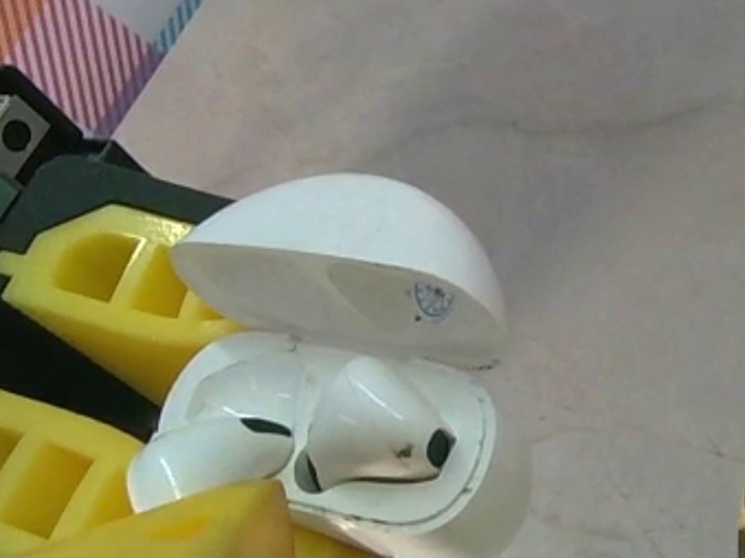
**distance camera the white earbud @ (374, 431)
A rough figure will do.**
9 centimetres

